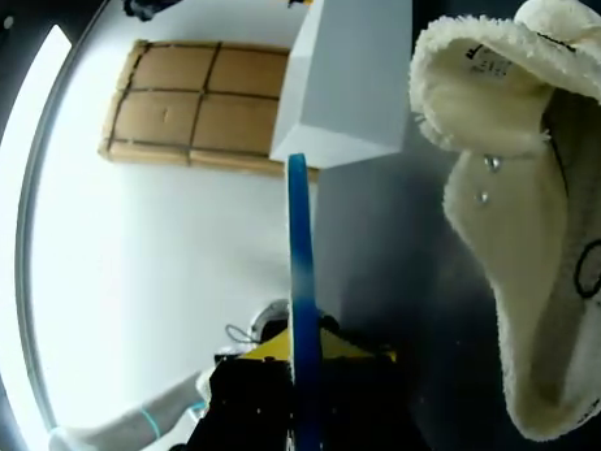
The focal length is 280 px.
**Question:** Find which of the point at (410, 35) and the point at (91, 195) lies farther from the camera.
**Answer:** The point at (91, 195).

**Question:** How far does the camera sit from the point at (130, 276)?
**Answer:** 1.37 meters.

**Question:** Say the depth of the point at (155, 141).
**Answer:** 1.30 meters.

